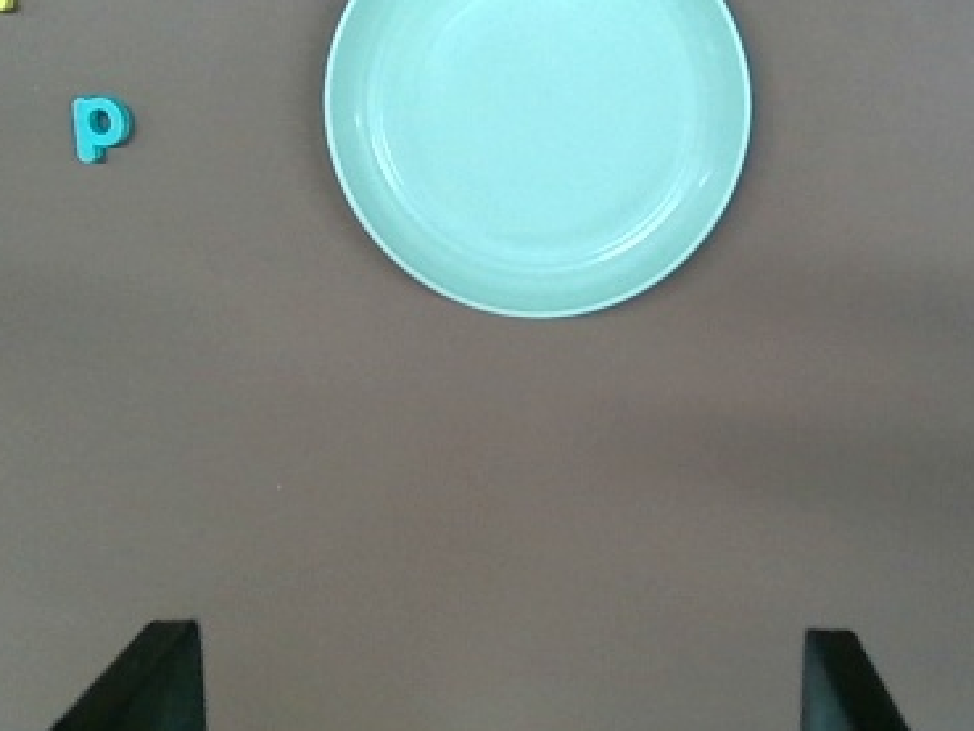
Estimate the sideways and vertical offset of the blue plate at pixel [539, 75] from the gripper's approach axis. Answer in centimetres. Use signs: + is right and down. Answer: [-1, -12]
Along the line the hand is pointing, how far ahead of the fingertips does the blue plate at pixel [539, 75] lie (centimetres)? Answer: 35
